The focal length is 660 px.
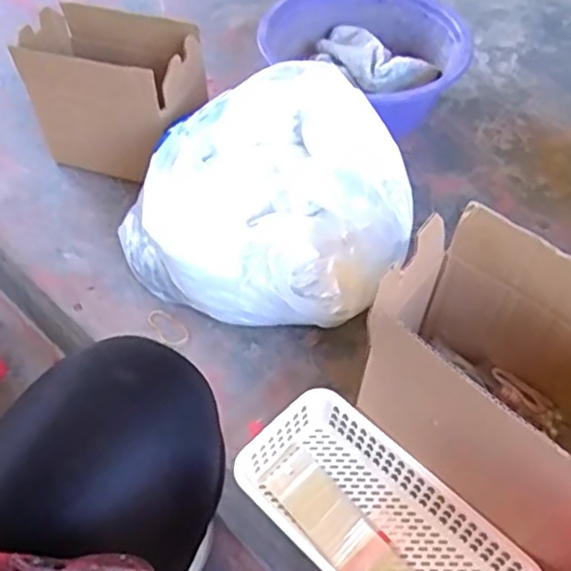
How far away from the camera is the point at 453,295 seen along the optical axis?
0.65 metres

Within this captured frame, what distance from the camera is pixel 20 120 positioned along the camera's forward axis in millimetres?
964

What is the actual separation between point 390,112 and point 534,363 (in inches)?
14.94

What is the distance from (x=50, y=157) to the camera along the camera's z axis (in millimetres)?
904

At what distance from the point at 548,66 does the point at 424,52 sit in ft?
0.70

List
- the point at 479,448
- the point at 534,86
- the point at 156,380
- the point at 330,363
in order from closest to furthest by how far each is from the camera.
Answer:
1. the point at 156,380
2. the point at 479,448
3. the point at 330,363
4. the point at 534,86

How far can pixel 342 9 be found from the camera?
99.7 cm

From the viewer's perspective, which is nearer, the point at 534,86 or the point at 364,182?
the point at 364,182

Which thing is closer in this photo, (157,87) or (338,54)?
(157,87)

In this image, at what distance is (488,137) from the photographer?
94.7cm

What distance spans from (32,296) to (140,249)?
0.546ft

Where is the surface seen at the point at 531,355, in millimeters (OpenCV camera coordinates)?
(233, 67, 632)

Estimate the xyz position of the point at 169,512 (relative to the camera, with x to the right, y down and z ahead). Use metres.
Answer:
(-0.071, 0.140, 0.409)

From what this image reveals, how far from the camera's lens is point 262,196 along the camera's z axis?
715 millimetres

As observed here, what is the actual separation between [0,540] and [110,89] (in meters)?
0.54

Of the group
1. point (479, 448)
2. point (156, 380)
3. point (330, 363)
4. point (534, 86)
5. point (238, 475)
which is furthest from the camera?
point (534, 86)

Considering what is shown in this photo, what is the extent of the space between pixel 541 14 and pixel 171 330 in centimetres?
87.0

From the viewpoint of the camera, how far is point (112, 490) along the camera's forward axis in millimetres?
390

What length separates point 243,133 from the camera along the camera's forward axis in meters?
0.74

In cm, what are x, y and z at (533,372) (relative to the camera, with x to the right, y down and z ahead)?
(23.8, 8.3, 64.0)

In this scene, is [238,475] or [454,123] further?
[454,123]

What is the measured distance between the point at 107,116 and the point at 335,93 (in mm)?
280

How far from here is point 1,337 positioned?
0.98 m
